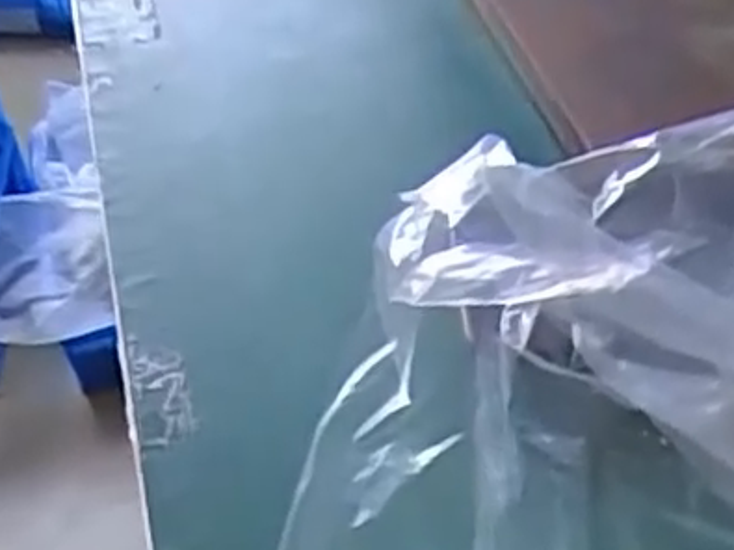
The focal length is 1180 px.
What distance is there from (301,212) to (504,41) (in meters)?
0.13

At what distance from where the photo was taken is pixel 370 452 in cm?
30.7

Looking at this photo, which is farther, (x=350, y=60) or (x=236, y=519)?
(x=350, y=60)

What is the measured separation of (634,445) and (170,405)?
7.98 inches

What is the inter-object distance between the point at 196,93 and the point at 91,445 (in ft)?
3.09

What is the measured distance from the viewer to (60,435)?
1.44 metres

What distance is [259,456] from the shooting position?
0.40 m

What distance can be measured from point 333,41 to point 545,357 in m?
0.34

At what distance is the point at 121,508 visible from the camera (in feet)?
4.32

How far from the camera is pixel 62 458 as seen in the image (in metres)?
1.42

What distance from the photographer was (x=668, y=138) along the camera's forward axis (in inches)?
9.29

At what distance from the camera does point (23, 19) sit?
6.712ft

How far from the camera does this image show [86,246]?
140.6 centimetres

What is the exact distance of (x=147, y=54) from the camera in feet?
1.91

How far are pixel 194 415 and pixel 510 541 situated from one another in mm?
165

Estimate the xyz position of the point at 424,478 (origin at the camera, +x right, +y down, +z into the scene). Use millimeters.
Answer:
(15, 52, 301)

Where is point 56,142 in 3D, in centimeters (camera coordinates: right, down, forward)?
(-40.6, -17.7, 159.5)

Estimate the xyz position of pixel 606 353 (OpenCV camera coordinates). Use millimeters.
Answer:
(55, 18, 264)

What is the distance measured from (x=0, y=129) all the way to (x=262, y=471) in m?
1.39
